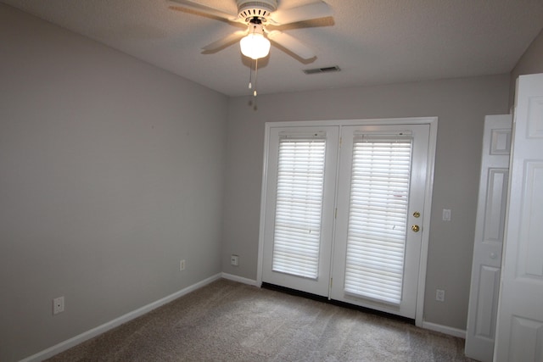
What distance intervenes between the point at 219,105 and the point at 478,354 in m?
3.75

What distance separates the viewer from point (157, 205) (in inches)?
125

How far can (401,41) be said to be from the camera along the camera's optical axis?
2.22 m

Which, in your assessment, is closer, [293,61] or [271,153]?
[293,61]

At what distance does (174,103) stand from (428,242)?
9.99 feet

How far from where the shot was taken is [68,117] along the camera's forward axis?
7.72 feet

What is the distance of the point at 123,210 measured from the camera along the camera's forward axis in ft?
9.27

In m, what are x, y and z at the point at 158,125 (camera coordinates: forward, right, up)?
(3.12, -1.17, 0.57)

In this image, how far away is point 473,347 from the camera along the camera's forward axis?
101 inches

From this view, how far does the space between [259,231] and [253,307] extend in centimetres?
95

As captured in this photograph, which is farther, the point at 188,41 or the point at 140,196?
the point at 140,196

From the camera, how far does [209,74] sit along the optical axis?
10.5 feet

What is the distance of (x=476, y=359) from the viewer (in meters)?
2.56

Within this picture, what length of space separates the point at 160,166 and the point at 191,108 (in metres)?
0.80

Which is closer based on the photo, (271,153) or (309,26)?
(309,26)

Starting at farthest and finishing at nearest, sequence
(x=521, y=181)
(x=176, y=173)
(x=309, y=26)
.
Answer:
(x=176, y=173), (x=309, y=26), (x=521, y=181)

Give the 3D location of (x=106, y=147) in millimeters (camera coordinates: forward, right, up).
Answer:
(2643, -1446, 297)

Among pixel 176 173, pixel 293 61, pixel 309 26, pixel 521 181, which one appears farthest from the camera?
pixel 176 173

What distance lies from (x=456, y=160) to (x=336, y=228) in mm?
1402

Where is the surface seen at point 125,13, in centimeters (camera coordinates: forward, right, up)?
(202, -98, 112)

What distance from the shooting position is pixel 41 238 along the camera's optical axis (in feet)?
7.32

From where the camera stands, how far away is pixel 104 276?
8.84ft

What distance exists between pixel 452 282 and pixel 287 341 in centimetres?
173
